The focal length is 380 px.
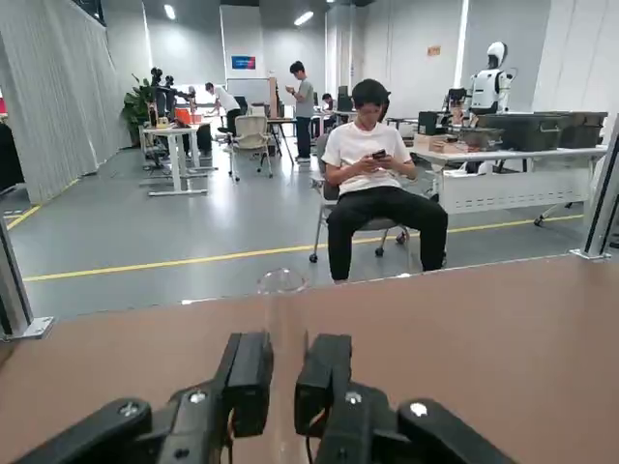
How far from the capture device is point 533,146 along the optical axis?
240.3cm

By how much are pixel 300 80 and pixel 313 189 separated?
194.4 cm

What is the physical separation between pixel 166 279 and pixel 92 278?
1.627 ft

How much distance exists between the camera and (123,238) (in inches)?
120.61

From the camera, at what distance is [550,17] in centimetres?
375.3

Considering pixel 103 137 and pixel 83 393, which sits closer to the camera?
pixel 83 393

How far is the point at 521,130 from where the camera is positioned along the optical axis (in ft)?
7.863

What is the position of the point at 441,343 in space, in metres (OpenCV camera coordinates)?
(0.188, 0.157, 0.543)

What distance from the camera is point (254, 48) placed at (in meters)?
6.118

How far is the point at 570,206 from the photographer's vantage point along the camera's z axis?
3.730m

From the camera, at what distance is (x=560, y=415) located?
0.421 metres

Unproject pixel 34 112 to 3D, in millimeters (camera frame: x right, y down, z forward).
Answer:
(-3012, -1339, 4015)

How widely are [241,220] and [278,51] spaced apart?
13.110ft

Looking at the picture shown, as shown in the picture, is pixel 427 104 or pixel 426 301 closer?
pixel 426 301

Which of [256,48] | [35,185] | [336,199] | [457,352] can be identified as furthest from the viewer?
[256,48]

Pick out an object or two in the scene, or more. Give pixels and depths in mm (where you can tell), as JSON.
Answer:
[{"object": "seated person", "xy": [372, 185], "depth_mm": 2125}, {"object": "test tube", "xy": [285, 338]}]

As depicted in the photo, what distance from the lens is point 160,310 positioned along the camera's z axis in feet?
2.060

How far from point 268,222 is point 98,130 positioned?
13.078ft
